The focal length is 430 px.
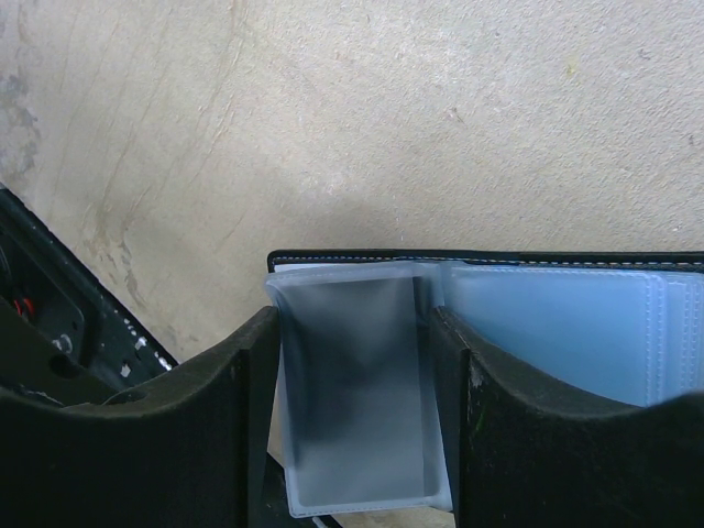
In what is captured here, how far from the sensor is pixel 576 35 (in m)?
0.114

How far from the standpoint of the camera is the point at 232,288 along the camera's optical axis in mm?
206

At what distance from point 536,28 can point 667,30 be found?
1.22 inches

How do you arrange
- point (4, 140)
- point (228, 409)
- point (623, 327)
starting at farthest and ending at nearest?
point (4, 140) > point (623, 327) > point (228, 409)

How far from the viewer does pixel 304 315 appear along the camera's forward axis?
0.151m

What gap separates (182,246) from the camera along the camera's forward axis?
219 millimetres

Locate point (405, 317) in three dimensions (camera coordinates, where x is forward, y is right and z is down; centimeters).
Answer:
(14.8, 1.6, 1.6)

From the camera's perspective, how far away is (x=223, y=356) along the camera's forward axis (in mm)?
97

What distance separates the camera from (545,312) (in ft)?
0.420

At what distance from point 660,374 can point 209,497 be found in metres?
0.117

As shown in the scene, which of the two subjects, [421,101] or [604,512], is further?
[421,101]

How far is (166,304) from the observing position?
0.238m

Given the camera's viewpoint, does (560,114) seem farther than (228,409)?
Yes

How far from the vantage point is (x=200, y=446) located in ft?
0.235

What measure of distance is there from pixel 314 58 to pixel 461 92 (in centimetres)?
5.8

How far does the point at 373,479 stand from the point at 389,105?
13.4 centimetres

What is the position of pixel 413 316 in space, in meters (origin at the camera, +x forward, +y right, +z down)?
(0.148, 0.018, 0.016)
